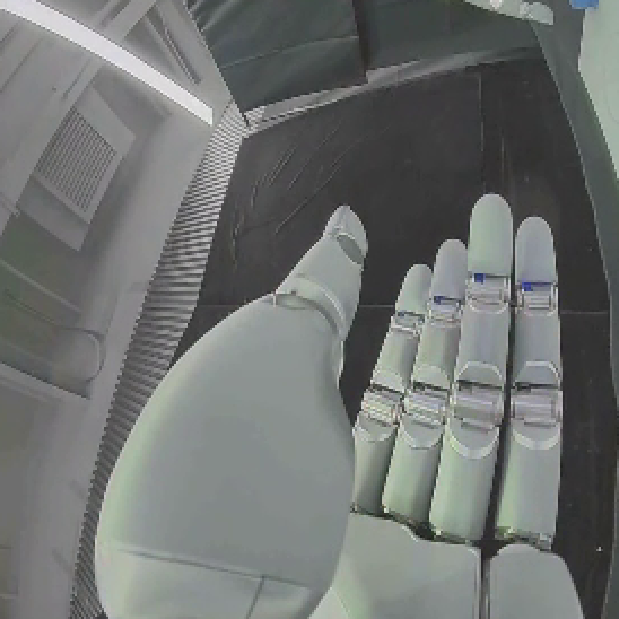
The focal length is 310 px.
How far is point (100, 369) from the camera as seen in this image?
1.497 metres

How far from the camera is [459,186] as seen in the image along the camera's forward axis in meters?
0.765

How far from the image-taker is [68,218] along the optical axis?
5.203ft

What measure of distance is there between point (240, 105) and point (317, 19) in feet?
1.649

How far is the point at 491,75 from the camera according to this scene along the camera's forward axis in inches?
34.14

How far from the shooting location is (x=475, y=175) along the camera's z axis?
754mm

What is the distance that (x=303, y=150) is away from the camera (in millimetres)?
1145

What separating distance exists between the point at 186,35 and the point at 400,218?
7.202 feet

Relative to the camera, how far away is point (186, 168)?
5.654 feet

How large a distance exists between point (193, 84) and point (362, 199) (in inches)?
79.83

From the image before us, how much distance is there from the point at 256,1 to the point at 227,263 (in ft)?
2.773

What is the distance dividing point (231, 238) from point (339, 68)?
0.706 meters

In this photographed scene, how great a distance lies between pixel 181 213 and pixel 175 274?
0.328 metres

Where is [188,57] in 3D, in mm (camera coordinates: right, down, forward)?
(-976, -1643, 2073)

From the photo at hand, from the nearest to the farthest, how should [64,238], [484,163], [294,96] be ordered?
[484,163] → [294,96] → [64,238]

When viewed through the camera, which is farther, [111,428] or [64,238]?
[64,238]

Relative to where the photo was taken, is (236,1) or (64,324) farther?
(64,324)

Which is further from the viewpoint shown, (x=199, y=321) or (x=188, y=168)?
(x=188, y=168)

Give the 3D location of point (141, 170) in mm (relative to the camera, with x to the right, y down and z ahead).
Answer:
(-1213, -818, 1948)

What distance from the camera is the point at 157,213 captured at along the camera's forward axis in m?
1.728

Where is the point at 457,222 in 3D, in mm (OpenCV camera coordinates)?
(386, -188, 734)

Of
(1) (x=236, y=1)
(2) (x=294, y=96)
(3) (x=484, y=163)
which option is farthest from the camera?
(2) (x=294, y=96)

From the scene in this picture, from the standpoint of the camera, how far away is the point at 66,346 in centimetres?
147.2
